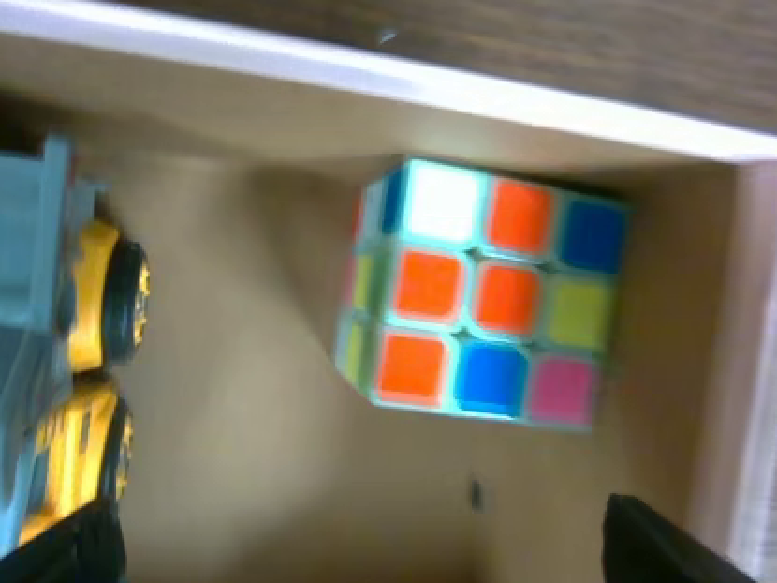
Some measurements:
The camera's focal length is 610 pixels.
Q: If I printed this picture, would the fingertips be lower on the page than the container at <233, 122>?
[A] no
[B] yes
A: [B] yes
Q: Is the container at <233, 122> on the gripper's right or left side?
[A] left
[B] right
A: [A] left
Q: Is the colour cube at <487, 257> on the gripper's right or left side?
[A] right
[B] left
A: [A] right
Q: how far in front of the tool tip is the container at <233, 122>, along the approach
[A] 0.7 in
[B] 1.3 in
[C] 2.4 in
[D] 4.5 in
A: [C] 2.4 in
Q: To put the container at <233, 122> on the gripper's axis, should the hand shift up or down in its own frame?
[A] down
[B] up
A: [B] up
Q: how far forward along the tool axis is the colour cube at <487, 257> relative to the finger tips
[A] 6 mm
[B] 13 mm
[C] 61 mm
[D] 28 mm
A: [C] 61 mm
